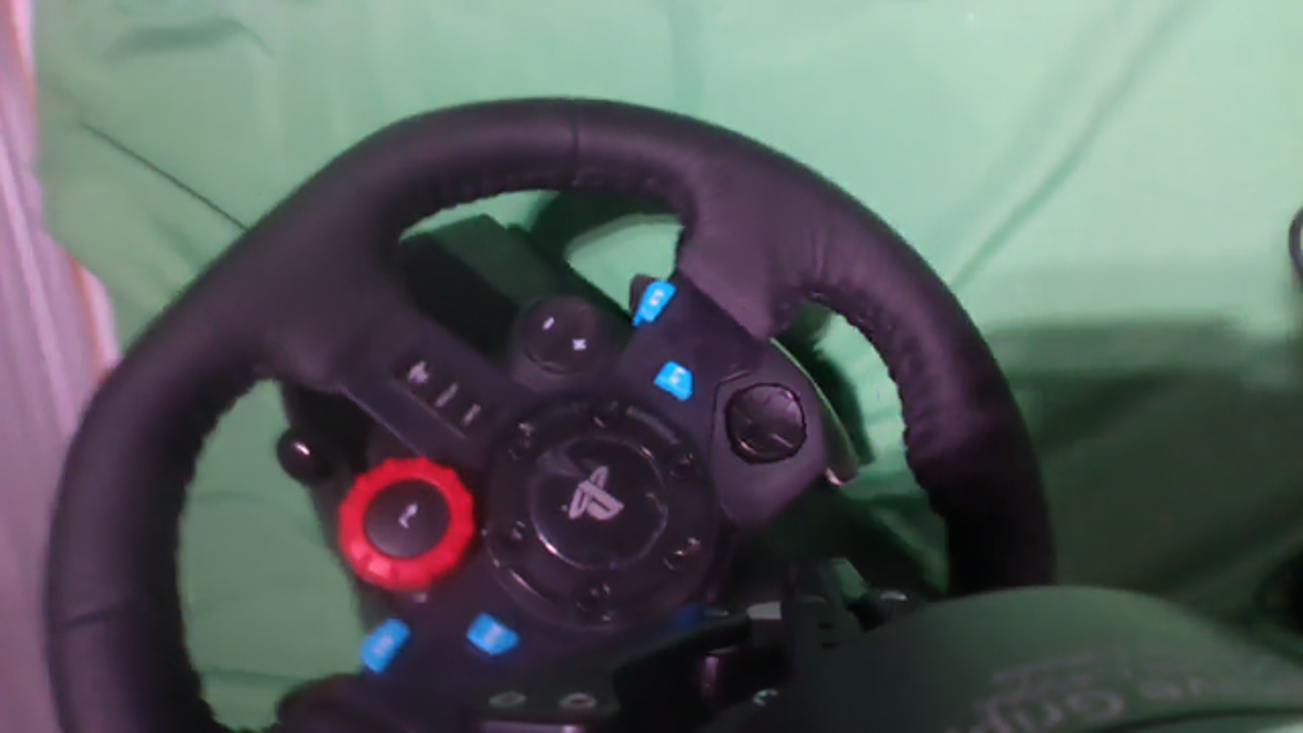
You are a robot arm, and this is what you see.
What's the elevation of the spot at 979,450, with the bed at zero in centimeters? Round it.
10
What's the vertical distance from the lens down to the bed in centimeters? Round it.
40
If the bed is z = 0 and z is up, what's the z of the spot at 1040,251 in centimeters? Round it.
0
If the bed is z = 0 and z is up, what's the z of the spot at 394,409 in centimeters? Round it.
17
